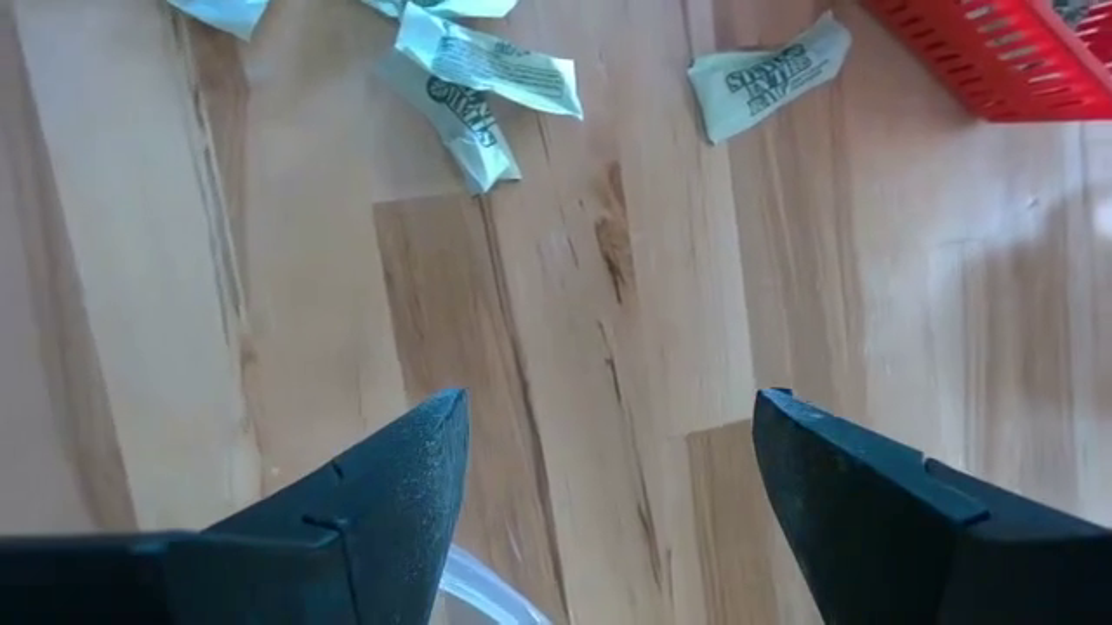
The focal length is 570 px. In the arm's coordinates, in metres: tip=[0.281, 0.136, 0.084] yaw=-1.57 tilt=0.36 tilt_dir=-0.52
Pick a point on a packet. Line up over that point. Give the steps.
Packet: pixel (747, 84)
Spot straight below the gripper: (546, 351)
Gap right in the image ≈ 0.076 m
Gap up in the image ≈ 0.101 m
Image right, in the arm's axes = (cos(yaw), sin(yaw)) = (cos(-1.57), sin(-1.57)) = (0.001, -1.000)
Image up, in the arm's axes = (-sin(yaw), cos(yaw)) = (1.000, 0.001)
Move = gap right * image right + gap up * image up = 0.076 * (0.001, -1.000) + 0.101 * (1.000, 0.001) = (0.101, -0.076) m
Target = tip + move = (0.281, 0.136) + (0.101, -0.076) = (0.382, 0.060) m
Length of the move = sqrt(0.101^2 + (-0.076)^2) = 0.126 m
Lined up before the move (within 0.02 m)? 0.126 >= 0.02, so no
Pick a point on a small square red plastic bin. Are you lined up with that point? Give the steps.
Small square red plastic bin: pixel (1020, 66)
Spot straight below the gripper: (546, 351)
Gap right in the image ≈ 0.165 m
Gap up in the image ≈ 0.103 m
Image right, in the arm's axes = (cos(yaw), sin(yaw)) = (cos(-1.57), sin(-1.57)) = (0.001, -1.000)
Image up, in the arm's axes = (-sin(yaw), cos(yaw)) = (1.000, 0.001)
Move = gap right * image right + gap up * image up = 0.165 * (0.001, -1.000) + 0.103 * (1.000, 0.001) = (0.103, -0.165) m
Target = tip + move = (0.281, 0.136) + (0.103, -0.165) = (0.384, -0.029) m
Length of the move = sqrt(0.103^2 + (-0.165)^2) = 0.195 m
Lined up (within 0.02 m)? 0.195 >= 0.02, so no
